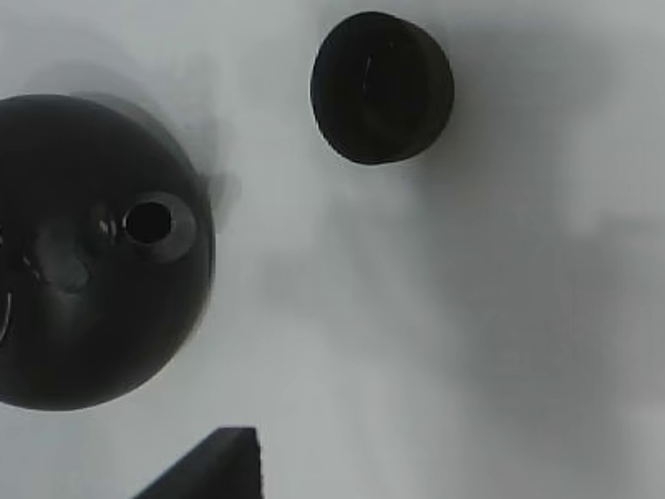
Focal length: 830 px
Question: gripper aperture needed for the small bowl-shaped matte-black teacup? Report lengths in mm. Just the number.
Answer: 49

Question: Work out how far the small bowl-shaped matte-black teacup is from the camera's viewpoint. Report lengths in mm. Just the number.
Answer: 289

